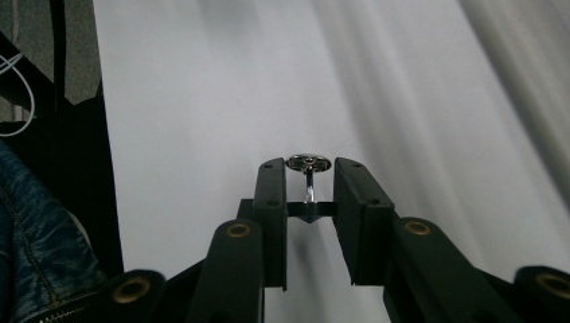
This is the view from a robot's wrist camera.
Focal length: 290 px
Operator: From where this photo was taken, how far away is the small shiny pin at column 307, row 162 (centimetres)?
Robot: It's roughly 9.4 centimetres from the lens.
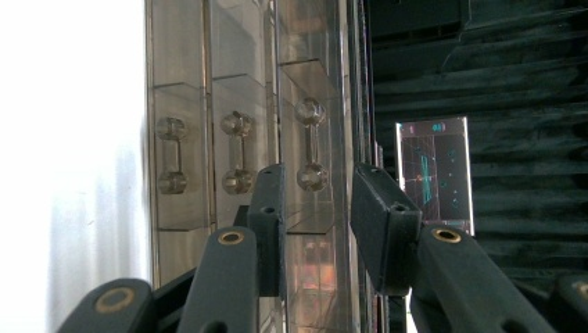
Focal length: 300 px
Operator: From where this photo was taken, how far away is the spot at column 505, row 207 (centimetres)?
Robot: It's roughly 174.8 centimetres from the lens.
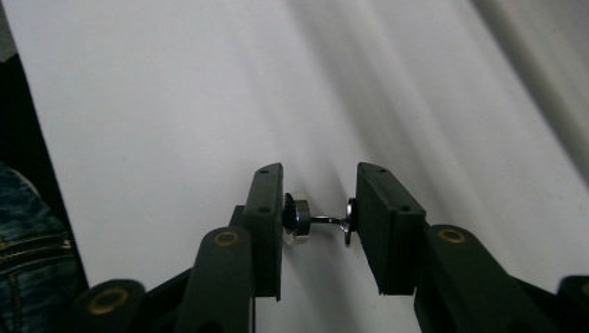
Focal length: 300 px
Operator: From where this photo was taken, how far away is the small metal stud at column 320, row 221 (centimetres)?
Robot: It's roughly 10.6 centimetres from the lens.
